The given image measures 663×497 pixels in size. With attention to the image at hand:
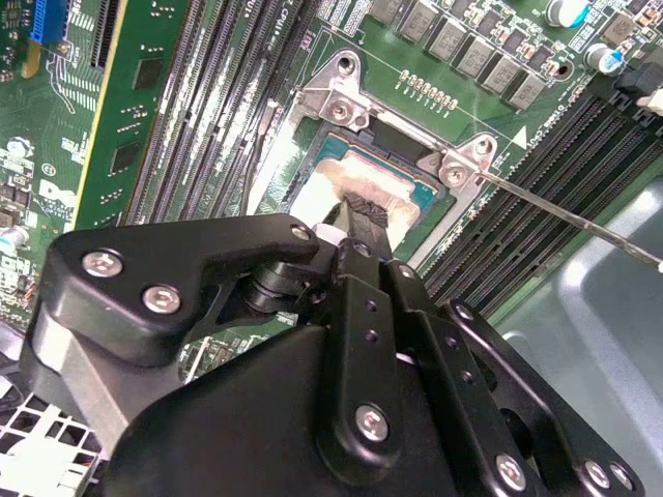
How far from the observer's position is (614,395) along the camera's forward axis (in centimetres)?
13.3

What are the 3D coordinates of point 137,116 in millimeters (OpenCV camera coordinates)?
(-60, -41, 127)

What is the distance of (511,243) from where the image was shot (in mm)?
166

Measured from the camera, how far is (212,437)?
0.181 feet

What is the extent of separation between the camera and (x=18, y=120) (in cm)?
14.6

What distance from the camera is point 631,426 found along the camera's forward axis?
12.5cm

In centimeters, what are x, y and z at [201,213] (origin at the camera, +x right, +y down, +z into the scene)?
(-5.1, -1.3, 16.3)

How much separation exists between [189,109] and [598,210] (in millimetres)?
155

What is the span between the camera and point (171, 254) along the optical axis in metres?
0.079

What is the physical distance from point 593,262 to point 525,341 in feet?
0.139

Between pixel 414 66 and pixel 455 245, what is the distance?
72 mm

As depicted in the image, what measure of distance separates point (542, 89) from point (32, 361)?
15.5 centimetres

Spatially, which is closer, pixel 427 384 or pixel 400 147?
pixel 427 384

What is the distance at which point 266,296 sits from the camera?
108mm

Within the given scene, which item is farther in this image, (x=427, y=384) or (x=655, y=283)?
(x=655, y=283)

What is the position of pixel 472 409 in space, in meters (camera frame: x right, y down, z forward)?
(0.027, 0.030, 0.076)

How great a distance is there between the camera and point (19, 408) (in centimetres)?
23.8

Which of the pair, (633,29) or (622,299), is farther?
(622,299)

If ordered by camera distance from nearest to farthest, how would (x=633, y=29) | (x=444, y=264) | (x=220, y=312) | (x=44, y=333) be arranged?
(x=44, y=333)
(x=220, y=312)
(x=633, y=29)
(x=444, y=264)

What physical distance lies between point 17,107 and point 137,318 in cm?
12.9

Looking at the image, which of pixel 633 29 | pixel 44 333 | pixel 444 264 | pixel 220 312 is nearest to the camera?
pixel 44 333

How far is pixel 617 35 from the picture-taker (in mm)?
122

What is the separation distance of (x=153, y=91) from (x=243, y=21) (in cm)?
3.5
